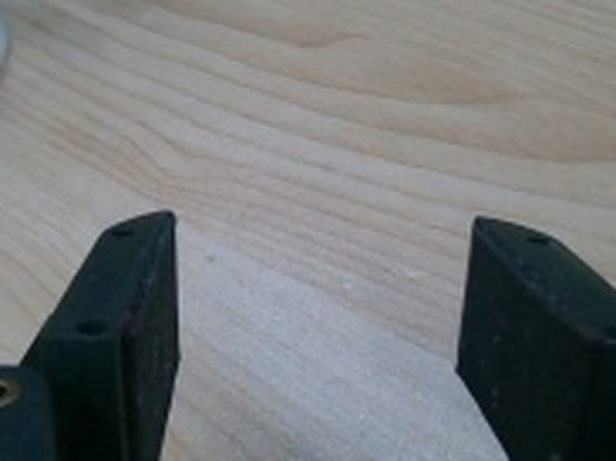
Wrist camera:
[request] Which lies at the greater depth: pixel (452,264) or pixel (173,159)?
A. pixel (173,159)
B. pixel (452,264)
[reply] A.
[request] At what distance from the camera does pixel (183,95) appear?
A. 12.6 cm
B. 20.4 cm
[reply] B.
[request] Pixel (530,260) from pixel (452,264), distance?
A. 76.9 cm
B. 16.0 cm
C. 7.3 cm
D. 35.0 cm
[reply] C.
